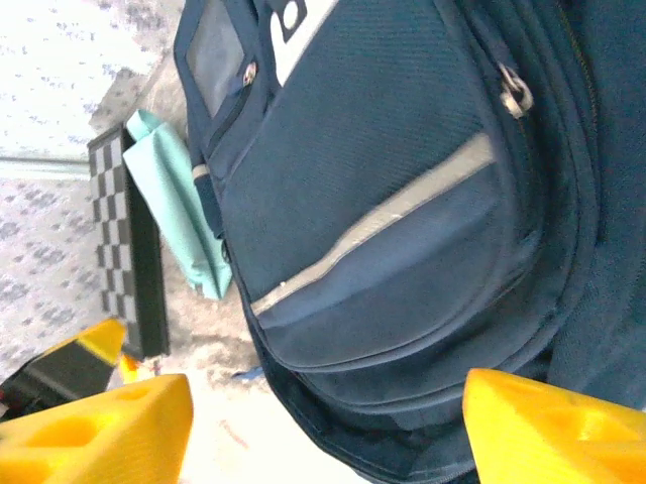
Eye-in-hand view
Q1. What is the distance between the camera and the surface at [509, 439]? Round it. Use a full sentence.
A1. In camera coordinates, the surface at [509, 439] has a depth of 7 cm.

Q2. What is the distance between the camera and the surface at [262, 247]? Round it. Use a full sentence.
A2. In camera coordinates, the surface at [262, 247] has a depth of 28 cm.

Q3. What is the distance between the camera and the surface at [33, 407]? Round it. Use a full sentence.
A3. In camera coordinates, the surface at [33, 407] has a depth of 28 cm.

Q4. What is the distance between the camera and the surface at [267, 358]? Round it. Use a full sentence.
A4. In camera coordinates, the surface at [267, 358] has a depth of 33 cm.

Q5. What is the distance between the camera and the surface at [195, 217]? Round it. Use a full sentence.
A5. In camera coordinates, the surface at [195, 217] has a depth of 47 cm.

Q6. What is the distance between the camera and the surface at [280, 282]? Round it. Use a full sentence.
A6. In camera coordinates, the surface at [280, 282] has a depth of 26 cm.

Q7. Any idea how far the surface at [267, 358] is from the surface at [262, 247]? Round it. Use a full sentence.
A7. The segment joining the surface at [267, 358] and the surface at [262, 247] has a length of 11 cm.

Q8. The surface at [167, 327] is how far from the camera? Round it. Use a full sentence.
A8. The surface at [167, 327] appears at a camera distance of 61 cm.

